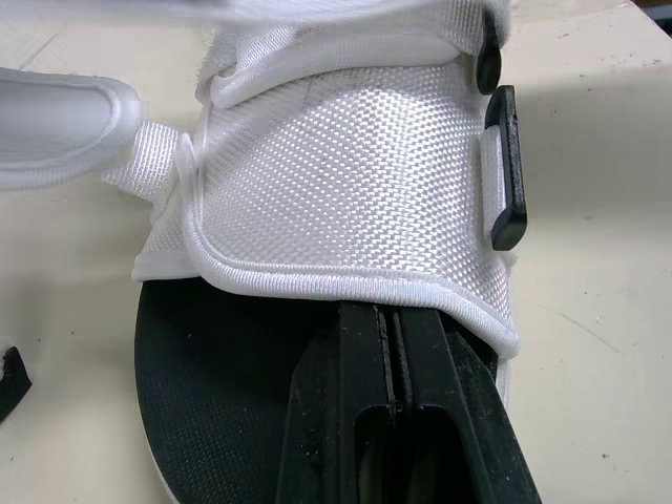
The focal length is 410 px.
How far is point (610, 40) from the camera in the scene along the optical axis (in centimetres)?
18.7

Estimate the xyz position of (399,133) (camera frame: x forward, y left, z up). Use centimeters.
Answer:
(8.9, -1.3, 2.6)

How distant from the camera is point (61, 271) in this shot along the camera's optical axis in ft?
0.462

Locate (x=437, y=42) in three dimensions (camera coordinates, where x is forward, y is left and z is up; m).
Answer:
(0.093, -0.023, 0.048)

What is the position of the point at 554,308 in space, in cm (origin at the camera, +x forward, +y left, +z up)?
(10.8, -5.7, -1.4)

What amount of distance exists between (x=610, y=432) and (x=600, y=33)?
18.9 centimetres

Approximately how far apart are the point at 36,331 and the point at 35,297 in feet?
0.048

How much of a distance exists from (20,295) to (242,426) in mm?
97

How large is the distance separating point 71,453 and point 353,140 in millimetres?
101

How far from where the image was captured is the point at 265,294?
0.272ft

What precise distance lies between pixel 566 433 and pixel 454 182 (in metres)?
0.060

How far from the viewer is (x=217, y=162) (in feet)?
0.355

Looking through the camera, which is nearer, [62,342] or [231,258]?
[231,258]

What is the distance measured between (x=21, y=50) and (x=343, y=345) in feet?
1.124

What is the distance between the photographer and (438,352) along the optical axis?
0.213 feet

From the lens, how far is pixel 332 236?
0.265 ft

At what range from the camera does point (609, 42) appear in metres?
0.187

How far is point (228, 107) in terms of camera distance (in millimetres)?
115

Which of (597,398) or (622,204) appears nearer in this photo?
(597,398)

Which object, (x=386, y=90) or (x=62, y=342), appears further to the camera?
(x=62, y=342)

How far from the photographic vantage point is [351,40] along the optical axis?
9.3 centimetres
